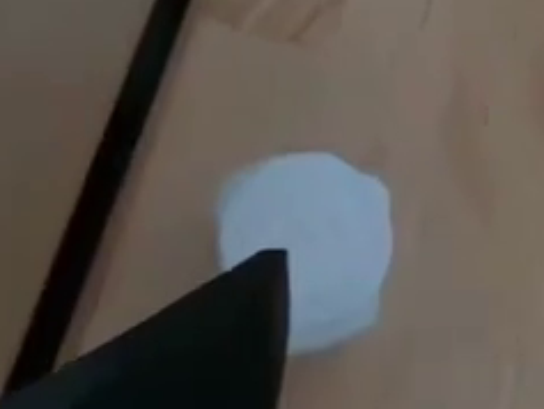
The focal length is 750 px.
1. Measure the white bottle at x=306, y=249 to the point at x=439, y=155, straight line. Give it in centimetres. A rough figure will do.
11 cm
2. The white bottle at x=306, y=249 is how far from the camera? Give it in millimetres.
176 mm
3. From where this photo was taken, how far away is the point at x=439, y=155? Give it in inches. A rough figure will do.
11 in
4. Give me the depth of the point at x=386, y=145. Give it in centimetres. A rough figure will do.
27 cm
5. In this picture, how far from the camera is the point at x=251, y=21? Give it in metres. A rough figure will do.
0.27 m
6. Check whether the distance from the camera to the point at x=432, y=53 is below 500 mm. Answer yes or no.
Yes
